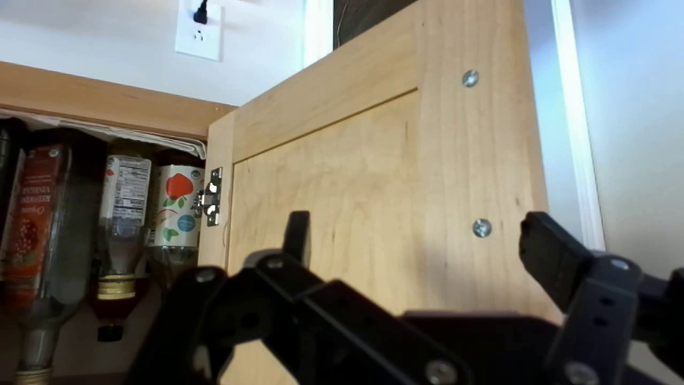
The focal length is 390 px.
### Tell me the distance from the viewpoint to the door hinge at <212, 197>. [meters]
roughly 0.395 m

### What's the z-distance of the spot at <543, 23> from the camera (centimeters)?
roughly 145.5 cm

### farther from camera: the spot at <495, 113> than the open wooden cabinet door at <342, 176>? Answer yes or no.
no

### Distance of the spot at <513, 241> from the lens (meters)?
roughly 0.168 m

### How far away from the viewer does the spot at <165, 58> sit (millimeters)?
roughly 733 mm

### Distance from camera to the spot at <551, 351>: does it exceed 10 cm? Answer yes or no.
no

